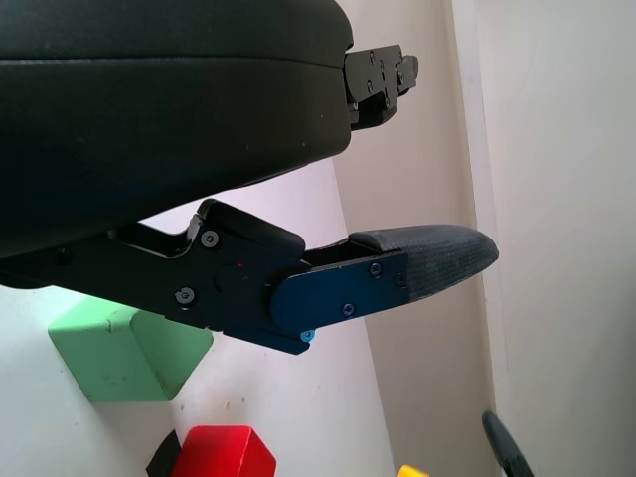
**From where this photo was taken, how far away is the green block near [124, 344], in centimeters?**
16.6

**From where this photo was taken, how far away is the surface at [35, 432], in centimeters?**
16.2

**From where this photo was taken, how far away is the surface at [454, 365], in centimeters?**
71.9

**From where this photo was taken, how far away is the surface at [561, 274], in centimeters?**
67.5

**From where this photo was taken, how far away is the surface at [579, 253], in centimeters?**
65.9

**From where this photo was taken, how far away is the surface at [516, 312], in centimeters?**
71.0

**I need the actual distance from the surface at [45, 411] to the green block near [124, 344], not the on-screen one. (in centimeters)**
4.6

